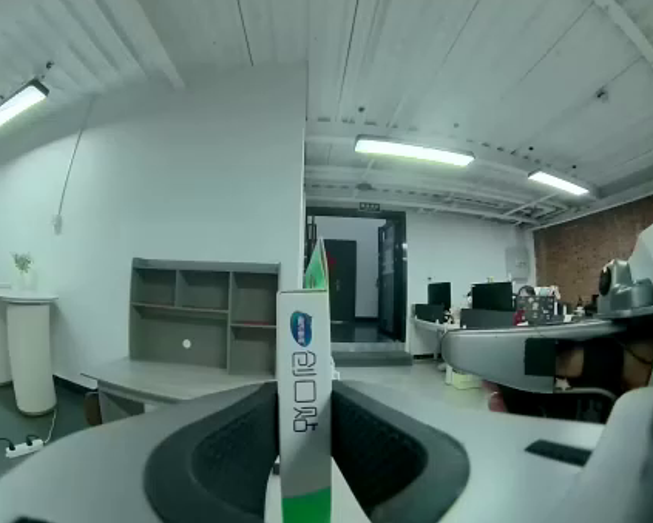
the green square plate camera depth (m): no green square plate in this image
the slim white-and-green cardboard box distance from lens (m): 0.09
